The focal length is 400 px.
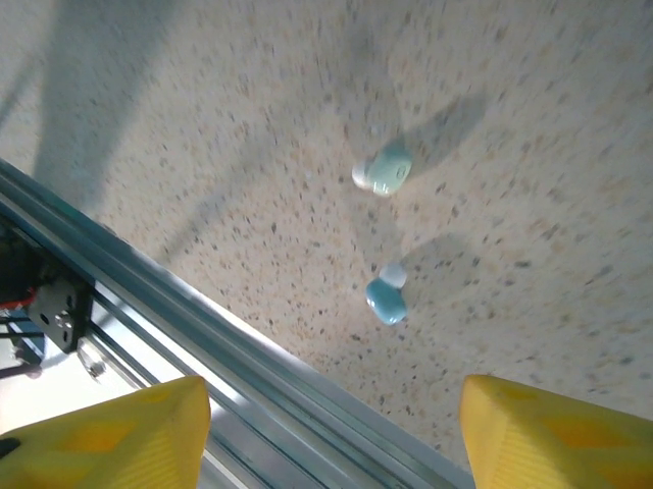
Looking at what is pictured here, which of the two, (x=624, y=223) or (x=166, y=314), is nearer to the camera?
(x=624, y=223)

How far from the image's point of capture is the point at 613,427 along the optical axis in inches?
2.57

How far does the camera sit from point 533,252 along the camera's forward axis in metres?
0.15

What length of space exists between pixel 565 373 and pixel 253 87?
200 mm

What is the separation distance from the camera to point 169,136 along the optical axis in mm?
254

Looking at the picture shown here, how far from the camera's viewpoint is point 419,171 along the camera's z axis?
0.17 meters

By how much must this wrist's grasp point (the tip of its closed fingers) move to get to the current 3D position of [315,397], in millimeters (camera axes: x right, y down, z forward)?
(-8, 48, 128)

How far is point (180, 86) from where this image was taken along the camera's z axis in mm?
244

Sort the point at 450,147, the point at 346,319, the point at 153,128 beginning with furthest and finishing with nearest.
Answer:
the point at 153,128, the point at 346,319, the point at 450,147

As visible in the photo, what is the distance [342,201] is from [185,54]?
5.47 inches

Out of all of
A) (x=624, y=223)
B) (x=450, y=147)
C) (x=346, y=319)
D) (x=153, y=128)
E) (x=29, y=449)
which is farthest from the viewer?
(x=153, y=128)

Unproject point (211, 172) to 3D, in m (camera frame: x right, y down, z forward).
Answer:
(-0.070, -0.046, 0.239)

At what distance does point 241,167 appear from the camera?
226 mm

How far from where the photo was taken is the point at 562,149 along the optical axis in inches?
5.73

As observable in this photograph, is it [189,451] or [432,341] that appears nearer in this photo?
[189,451]

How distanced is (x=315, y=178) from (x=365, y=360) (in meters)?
0.09

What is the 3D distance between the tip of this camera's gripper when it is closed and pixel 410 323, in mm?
99

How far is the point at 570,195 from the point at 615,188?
0.045 ft

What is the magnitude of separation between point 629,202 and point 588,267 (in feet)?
0.09

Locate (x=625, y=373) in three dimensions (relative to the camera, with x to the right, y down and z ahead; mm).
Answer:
(108, 45, 144)

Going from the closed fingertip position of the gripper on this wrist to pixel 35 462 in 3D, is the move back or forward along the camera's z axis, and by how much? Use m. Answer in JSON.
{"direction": "back", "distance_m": 0.035}

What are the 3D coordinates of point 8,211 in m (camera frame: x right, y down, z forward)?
(-0.311, -0.036, 0.384)

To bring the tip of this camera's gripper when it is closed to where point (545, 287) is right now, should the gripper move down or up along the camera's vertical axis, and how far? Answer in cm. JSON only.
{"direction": "up", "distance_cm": 1.9}

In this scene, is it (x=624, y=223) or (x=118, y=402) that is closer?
(x=118, y=402)

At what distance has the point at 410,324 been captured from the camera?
0.606ft

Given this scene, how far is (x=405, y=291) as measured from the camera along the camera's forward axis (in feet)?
0.60

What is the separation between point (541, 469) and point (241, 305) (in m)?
0.20
